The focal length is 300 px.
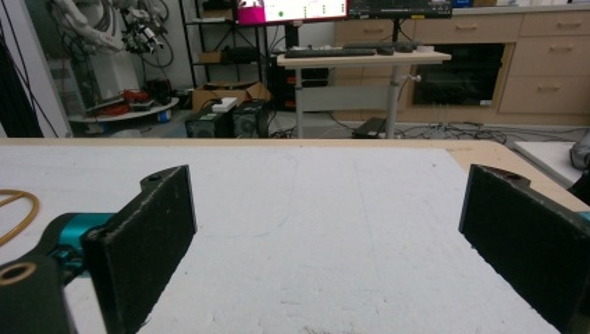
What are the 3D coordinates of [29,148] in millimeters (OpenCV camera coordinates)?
(-410, -28, 465)

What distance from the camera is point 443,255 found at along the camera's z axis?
0.735ft

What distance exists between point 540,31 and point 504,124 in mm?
677

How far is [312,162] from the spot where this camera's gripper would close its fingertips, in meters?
0.27

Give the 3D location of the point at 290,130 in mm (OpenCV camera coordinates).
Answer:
(-38, -293, 2452)

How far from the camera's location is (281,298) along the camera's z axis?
194 mm

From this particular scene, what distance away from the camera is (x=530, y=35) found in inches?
82.78

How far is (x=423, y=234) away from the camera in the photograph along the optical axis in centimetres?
24.7

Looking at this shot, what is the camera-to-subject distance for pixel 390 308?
0.606 feet

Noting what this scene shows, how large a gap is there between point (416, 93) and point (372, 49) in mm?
1097

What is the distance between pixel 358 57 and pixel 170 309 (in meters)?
1.38

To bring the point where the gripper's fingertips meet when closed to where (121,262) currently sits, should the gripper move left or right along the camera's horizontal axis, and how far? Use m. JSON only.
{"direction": "left", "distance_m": 0.043}

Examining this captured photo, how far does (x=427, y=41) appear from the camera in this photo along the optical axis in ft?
7.37

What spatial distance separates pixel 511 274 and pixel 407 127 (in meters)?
2.59

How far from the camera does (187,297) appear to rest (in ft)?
0.65

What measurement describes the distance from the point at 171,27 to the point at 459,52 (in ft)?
8.69

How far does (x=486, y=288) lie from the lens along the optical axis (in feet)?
0.64

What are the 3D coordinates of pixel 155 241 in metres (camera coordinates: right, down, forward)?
(-0.033, 0.018, 0.071)

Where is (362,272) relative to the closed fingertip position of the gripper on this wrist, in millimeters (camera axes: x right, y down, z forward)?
(39, 68, 100)

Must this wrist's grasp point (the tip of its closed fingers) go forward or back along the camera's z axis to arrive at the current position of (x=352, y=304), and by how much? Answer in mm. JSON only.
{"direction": "forward", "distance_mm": 76}

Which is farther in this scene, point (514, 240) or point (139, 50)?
point (139, 50)

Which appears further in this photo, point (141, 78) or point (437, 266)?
point (141, 78)

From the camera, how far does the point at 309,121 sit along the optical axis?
106.31 inches

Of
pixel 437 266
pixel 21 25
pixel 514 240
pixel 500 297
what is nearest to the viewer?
pixel 514 240

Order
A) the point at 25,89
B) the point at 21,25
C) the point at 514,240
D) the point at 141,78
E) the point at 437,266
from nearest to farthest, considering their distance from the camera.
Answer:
the point at 514,240
the point at 437,266
the point at 25,89
the point at 21,25
the point at 141,78

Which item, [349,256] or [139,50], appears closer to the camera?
[349,256]

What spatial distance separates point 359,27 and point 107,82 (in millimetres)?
2196
